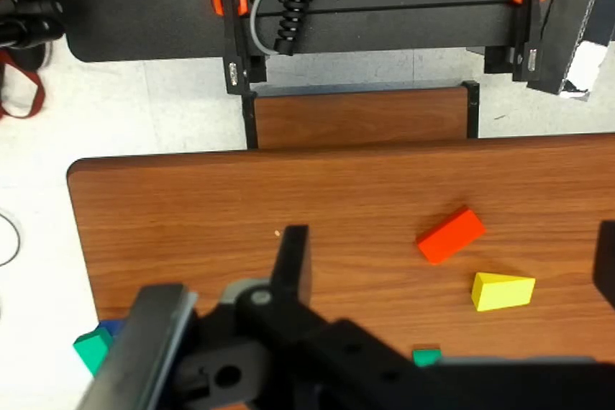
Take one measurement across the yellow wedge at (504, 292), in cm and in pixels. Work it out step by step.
Physical size ≈ 6.2 cm
Opposite edges: (471, 292), (532, 292)
Size in the image = 532 - 471 = 61 px
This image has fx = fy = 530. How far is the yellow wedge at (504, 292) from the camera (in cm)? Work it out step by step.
Depth = focal length · physical size / size in the image = 530 · 6.2 / 61 = 53.9 cm
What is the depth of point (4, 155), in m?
1.29
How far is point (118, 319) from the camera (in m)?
0.54
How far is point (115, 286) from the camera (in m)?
0.52
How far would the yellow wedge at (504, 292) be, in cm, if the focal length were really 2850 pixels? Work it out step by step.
Depth = focal length · physical size / size in the image = 2850 · 6.2 / 61 = 289.7 cm
